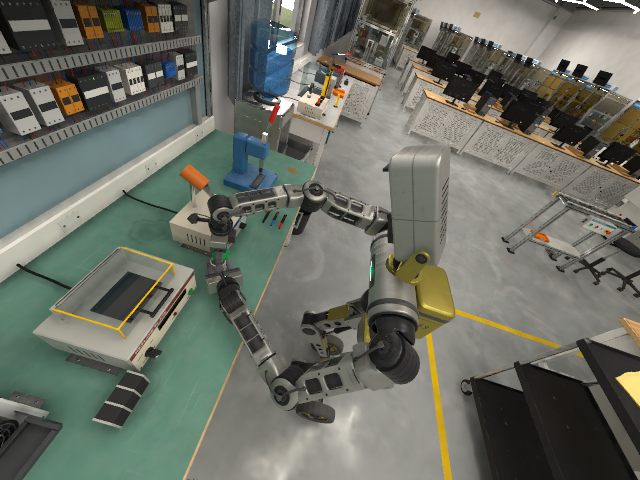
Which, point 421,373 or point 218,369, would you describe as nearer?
point 218,369

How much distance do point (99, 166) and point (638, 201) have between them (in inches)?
266.27

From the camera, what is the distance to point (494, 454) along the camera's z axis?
1350 mm

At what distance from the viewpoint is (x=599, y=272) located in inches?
128.68

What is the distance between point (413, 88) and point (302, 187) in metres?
6.765

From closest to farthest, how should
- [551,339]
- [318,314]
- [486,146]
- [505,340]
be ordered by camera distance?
[318,314]
[505,340]
[551,339]
[486,146]

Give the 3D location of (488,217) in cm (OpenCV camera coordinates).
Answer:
(252.4, -33.7, 360.3)

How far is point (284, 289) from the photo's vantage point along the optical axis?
1833 millimetres

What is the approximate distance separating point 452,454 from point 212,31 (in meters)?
2.774

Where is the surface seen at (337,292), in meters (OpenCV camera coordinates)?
(0.142, 0.426, 1.952)

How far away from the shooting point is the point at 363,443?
133.8 centimetres

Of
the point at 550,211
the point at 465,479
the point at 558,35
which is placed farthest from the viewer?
the point at 558,35

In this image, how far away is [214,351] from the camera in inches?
28.36

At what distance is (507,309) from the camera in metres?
2.390

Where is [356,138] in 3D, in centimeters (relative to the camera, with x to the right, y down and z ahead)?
(63.3, -175.9, 416.9)

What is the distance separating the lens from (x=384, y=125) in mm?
5054

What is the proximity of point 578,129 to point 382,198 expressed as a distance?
4.744m

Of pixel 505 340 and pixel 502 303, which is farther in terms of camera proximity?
pixel 502 303

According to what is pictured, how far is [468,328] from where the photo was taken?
2.090 m

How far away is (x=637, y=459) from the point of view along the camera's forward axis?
1.508 m

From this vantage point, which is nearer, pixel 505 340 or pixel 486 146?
pixel 505 340

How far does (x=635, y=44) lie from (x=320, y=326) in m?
14.349

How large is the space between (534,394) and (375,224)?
1.371 meters
